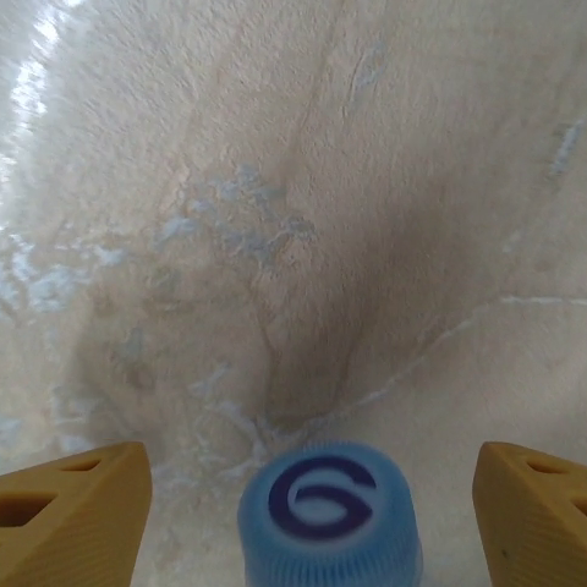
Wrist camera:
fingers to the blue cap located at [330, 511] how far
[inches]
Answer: 0.5 inches
